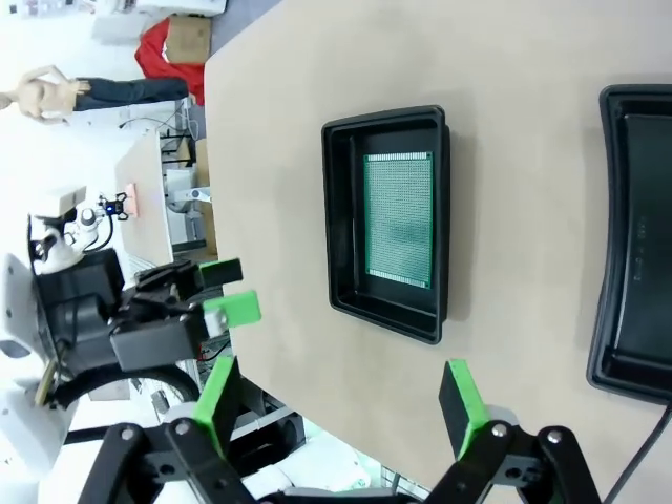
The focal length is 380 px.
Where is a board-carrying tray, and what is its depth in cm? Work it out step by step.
Pixel: (385, 160)
Edge pixels: (385, 111), (385, 327)
Span in the image = 327 − 111 = 216 px
Physical span ≈ 18.9 cm
Distance from the camera = focal length × physical span ÷ span in the image = 380 × 18.9 ÷ 216 = 33.2 cm
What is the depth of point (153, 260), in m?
1.63
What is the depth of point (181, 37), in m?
2.24
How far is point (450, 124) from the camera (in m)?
0.28
